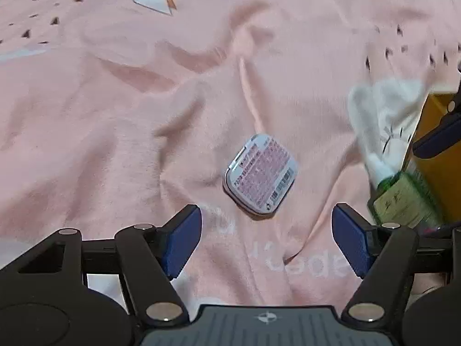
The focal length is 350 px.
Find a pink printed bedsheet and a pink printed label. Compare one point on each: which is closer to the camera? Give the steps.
Pink printed bedsheet: at (90, 107), depth ≈ 22.0 cm
Pink printed label: at (260, 175), depth ≈ 26.2 cm
Comparison: 22.0 < 26.2
Closer: pink printed bedsheet
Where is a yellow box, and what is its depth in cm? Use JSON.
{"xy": [457, 158], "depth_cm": 23.2}
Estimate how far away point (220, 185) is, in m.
0.25
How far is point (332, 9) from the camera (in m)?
0.50
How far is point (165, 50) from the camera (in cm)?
30.8
